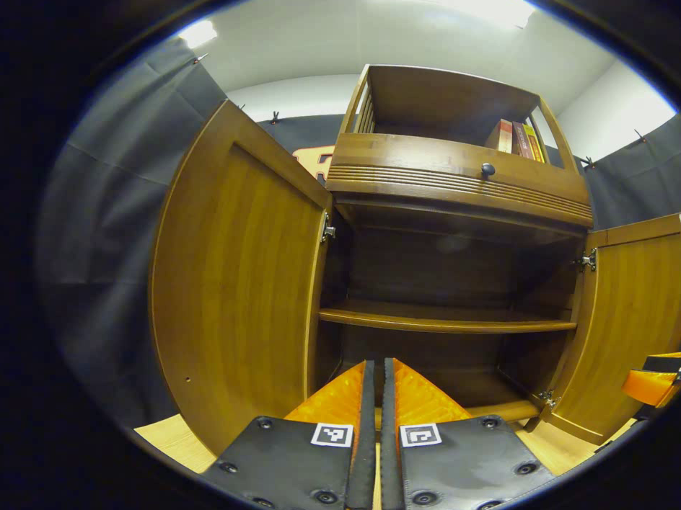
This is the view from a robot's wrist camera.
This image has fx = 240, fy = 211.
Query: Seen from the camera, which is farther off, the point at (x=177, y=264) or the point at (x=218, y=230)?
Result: point at (x=218, y=230)
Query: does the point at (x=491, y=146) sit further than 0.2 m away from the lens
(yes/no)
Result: Yes.
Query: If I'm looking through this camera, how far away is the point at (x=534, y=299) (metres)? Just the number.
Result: 0.463
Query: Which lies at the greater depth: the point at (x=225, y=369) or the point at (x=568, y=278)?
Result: point at (x=568, y=278)
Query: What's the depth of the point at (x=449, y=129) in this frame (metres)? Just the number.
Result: 0.751
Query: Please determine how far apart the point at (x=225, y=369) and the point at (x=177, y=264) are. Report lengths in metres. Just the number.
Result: 0.132
